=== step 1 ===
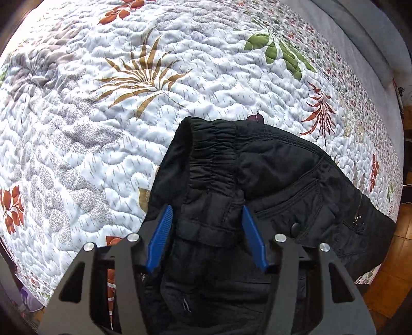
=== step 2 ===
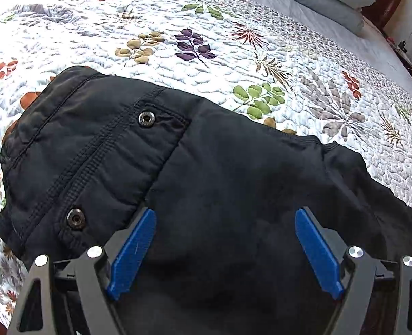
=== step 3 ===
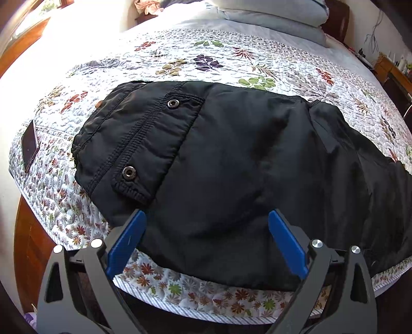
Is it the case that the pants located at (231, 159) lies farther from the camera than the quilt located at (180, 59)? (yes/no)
no
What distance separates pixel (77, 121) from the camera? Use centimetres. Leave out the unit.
20.8
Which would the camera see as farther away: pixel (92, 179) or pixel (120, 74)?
pixel (120, 74)
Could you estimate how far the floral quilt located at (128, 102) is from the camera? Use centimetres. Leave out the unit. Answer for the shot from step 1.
12.6
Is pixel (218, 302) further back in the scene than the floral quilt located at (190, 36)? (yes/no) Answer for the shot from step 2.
no
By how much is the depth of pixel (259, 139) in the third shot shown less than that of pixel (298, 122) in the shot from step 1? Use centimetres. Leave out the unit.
3.8
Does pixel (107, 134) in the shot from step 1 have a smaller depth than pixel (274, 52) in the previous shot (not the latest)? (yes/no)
yes
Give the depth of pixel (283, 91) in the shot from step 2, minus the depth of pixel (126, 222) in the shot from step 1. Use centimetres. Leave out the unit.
17.1
